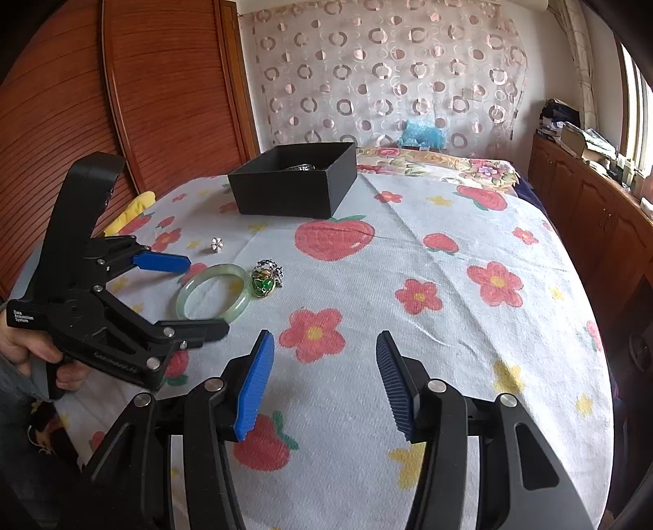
camera to pixel column 326, row 295 distance pls
Tell me briefly. -> Around 18.6 cm.
camera to pixel column 516, row 222 distance pls
Tell me briefly. -> Around 23.4 cm.
camera to pixel column 172, row 204 distance pls
Tell me briefly. -> Around 38.8 cm.
camera to pixel column 364, row 188 distance pls
Tell me briefly. -> Around 31.8 cm.
camera to pixel column 192, row 332 distance pls
Tell me briefly. -> Around 14.0 cm.
camera to pixel column 458, row 111 distance pls
Tell me briefly. -> Around 143.8 cm.
